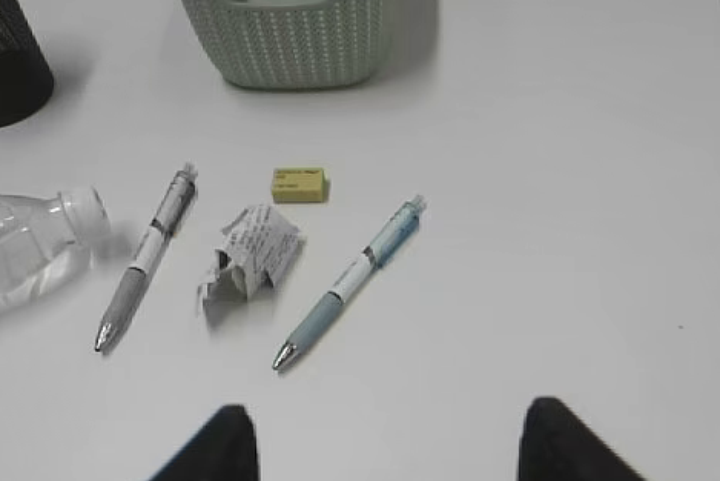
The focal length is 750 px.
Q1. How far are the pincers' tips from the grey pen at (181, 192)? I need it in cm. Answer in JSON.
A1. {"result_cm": 38.7}

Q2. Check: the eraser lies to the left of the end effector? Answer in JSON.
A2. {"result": true}

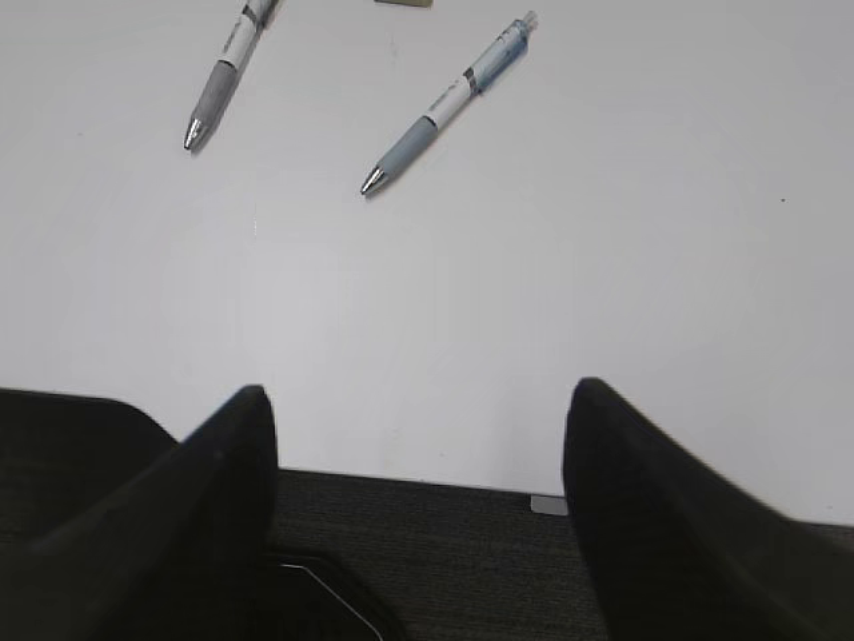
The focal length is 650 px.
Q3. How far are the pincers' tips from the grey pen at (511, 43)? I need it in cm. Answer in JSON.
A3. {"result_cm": 29.7}

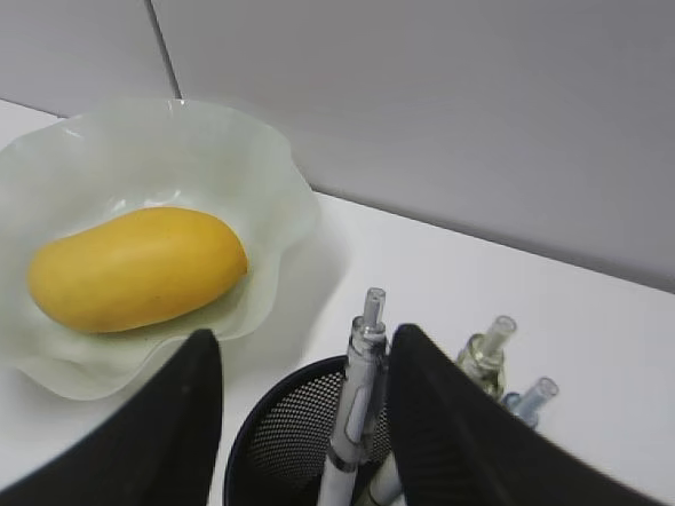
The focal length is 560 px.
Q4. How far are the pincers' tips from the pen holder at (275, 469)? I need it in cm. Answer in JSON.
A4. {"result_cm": 9.5}

